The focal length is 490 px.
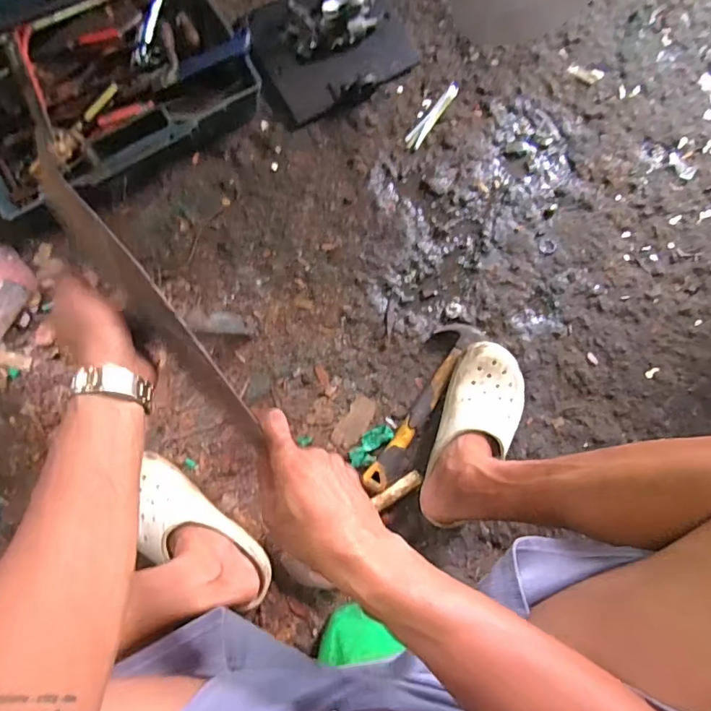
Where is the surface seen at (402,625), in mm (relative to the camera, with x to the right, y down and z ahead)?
(32, 185, 337)

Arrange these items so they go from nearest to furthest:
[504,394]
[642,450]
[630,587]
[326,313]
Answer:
[630,587], [642,450], [504,394], [326,313]

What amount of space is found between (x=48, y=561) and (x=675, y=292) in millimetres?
847

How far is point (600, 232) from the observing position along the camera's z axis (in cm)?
76.8

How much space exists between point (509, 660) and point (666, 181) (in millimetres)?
770

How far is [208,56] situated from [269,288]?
35.7 centimetres

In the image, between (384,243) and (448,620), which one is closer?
(448,620)

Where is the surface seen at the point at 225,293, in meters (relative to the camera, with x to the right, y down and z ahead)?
(-0.201, -0.096, 0.758)

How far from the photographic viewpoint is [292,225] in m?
0.77

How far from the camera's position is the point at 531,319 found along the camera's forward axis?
753 mm

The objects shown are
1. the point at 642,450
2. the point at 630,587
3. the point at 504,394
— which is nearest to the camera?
the point at 630,587

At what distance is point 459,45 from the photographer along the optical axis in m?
0.82

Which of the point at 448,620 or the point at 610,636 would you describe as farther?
the point at 610,636

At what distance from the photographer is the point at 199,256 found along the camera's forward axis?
768 mm

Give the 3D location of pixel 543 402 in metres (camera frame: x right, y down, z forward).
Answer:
(0.283, 0.070, 0.736)

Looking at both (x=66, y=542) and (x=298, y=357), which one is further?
(x=298, y=357)

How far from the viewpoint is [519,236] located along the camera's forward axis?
0.78 meters

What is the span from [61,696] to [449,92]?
0.86 meters

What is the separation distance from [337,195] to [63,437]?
0.57 meters

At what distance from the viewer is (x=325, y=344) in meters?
0.75

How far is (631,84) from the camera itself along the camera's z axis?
0.81 meters

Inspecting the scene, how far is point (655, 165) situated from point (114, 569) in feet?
2.97

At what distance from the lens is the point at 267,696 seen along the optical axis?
40.6cm
